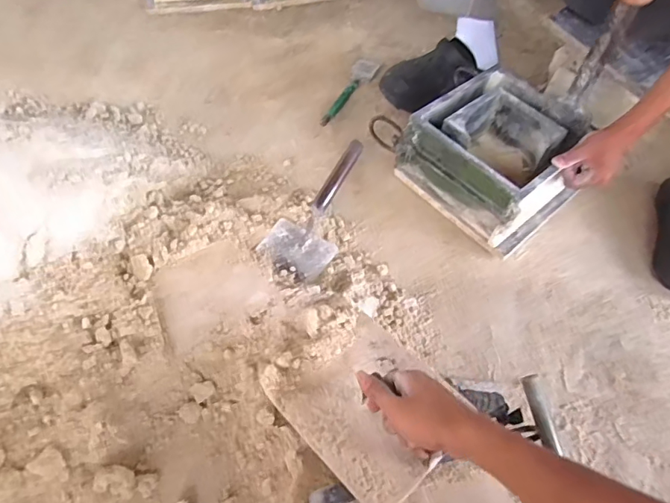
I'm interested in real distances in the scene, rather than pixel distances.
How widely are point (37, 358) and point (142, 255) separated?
0.19 meters

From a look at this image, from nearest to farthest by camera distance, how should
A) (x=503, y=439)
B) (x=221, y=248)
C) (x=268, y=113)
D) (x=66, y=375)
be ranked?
1. (x=503, y=439)
2. (x=66, y=375)
3. (x=221, y=248)
4. (x=268, y=113)

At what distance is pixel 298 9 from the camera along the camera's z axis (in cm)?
119.4

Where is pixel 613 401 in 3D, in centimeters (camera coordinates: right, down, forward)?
(40.0, 21.5, 71.9)

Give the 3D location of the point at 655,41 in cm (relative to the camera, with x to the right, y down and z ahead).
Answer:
(55.1, -36.1, 86.1)

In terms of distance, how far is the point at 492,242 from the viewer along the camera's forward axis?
80.1 centimetres

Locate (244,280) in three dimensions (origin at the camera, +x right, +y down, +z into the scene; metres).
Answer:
(-0.130, 0.041, 0.717)

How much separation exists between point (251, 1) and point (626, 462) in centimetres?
117.2

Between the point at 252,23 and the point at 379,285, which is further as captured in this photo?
the point at 252,23

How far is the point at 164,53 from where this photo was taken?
3.576 ft

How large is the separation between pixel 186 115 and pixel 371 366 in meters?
0.65

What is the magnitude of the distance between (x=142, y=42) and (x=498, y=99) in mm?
773

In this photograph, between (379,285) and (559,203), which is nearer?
(379,285)

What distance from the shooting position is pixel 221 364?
2.204 ft

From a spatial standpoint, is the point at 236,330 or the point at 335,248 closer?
the point at 236,330

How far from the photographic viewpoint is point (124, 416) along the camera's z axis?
0.63 meters

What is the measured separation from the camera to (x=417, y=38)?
114.0cm

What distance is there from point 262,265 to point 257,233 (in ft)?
0.22

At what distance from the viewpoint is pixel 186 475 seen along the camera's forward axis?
634 mm

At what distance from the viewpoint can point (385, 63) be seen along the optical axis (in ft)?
3.46

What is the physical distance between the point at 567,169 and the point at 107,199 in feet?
2.29

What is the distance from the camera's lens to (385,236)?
0.84m

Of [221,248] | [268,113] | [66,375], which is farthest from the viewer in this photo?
[268,113]
